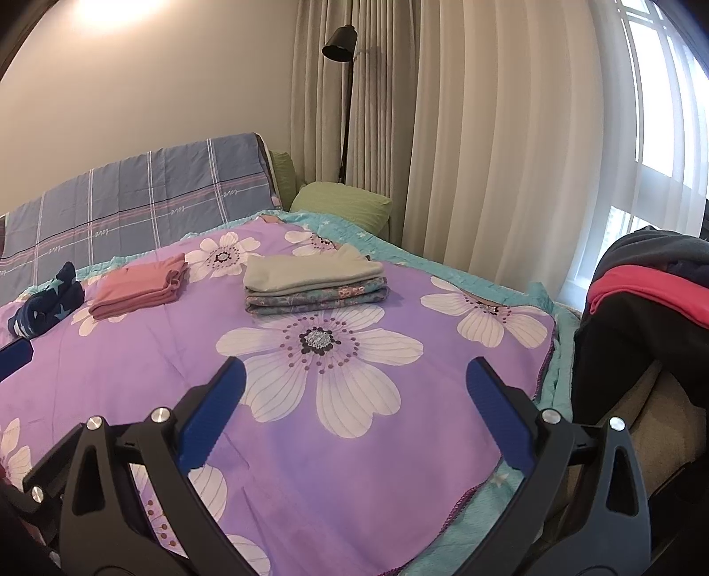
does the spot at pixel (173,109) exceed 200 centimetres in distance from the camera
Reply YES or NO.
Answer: NO.
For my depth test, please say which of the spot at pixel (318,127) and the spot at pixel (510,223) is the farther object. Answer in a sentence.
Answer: The farther one is the spot at pixel (318,127).
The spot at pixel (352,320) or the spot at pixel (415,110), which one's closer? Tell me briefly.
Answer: Going with the spot at pixel (352,320).
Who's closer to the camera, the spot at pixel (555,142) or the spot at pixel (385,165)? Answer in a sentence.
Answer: Pretty sure it's the spot at pixel (555,142).
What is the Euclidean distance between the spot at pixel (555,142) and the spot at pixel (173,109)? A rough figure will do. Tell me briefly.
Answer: roughly 164 centimetres
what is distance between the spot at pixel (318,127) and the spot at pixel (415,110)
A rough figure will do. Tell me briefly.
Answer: Around 59 centimetres.
